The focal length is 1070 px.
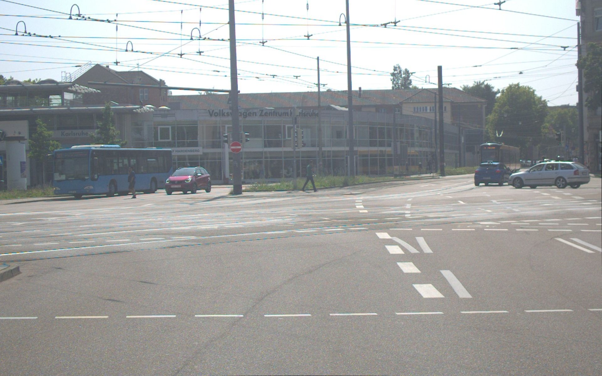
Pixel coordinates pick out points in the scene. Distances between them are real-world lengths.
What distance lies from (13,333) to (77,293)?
10.4 ft

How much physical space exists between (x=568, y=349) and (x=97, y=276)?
7837mm

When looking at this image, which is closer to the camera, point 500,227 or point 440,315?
point 440,315

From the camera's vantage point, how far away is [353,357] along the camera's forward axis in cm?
885

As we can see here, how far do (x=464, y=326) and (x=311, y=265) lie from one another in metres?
6.33

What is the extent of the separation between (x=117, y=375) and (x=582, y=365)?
357cm

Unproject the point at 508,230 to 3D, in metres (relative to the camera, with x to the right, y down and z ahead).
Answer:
(4.57, 1.01, 23.45)

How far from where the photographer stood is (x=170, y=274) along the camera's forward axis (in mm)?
15514

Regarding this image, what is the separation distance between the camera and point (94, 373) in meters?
8.04

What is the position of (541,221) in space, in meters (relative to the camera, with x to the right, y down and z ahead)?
(5.93, 0.89, 26.30)

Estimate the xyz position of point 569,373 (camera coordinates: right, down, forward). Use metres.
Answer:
(2.03, 1.41, 8.05)

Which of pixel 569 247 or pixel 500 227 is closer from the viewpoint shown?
pixel 569 247

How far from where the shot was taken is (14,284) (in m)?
13.9

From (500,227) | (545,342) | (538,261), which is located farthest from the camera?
(500,227)

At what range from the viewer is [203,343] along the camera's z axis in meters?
9.48

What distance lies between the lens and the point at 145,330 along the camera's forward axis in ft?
33.4

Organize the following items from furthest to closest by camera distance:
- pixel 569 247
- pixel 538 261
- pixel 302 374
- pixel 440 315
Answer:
pixel 569 247 > pixel 538 261 > pixel 440 315 > pixel 302 374

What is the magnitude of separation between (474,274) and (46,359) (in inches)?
329

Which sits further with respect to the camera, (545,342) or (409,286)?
(409,286)

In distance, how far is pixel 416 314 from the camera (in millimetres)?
11350

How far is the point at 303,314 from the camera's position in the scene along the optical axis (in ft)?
37.5

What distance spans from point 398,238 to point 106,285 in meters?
8.62

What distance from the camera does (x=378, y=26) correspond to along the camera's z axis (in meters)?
31.3
